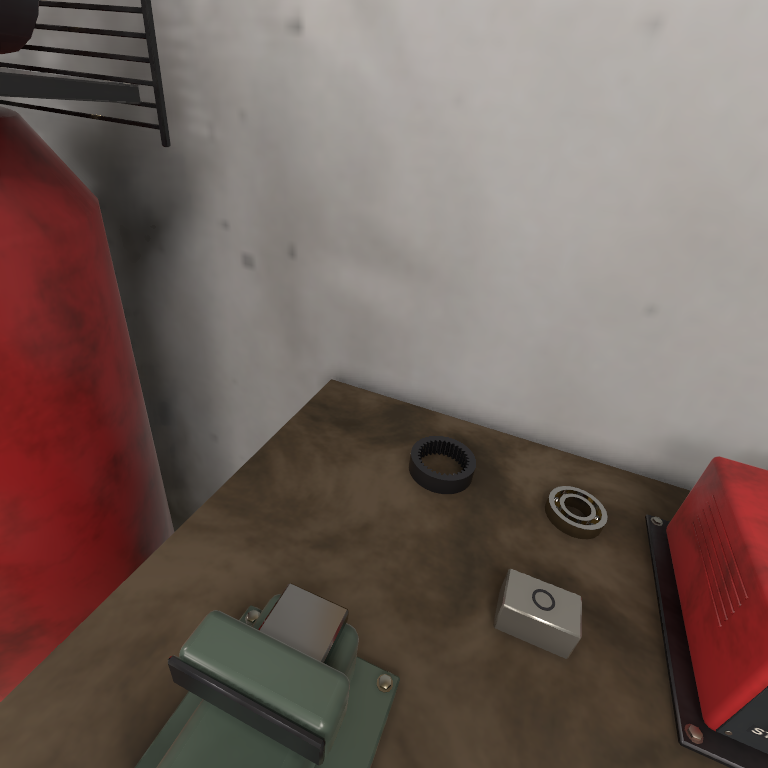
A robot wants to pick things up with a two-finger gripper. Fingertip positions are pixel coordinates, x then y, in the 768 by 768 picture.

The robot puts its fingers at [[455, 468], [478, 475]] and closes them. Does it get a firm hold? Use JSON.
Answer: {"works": true}

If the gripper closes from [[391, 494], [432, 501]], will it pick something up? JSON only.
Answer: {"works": false, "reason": "misses"}

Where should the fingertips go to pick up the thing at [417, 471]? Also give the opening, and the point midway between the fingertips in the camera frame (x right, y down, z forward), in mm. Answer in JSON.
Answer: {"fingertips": [[401, 457], [430, 462]], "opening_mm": 45, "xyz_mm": [50, 120, 693]}

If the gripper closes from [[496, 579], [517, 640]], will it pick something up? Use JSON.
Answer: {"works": true}

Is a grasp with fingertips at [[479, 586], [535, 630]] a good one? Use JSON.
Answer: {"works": false, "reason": "finger_hits_object"}

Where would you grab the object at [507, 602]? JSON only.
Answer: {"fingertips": [[500, 572], [525, 651]]}

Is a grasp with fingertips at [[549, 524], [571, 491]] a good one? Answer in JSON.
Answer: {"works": true}

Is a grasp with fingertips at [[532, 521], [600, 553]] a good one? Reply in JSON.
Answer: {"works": false, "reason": "slips"}

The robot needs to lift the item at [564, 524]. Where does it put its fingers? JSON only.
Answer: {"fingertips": [[543, 498], [606, 531]]}

